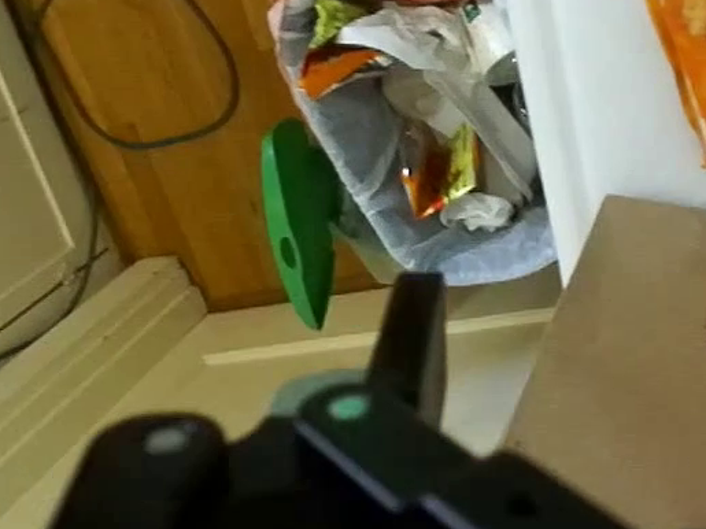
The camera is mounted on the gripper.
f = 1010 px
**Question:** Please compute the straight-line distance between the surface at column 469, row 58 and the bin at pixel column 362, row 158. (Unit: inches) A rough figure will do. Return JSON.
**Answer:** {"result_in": 6}

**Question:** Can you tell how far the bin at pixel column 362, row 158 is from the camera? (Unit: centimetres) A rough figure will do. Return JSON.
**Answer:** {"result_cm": 105}

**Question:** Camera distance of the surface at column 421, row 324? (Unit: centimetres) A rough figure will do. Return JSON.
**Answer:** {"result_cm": 14}

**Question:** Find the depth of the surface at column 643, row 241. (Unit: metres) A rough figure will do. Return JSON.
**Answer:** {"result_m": 0.41}

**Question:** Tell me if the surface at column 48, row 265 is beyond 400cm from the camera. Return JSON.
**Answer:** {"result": false}

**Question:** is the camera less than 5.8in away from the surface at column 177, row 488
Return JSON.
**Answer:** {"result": true}

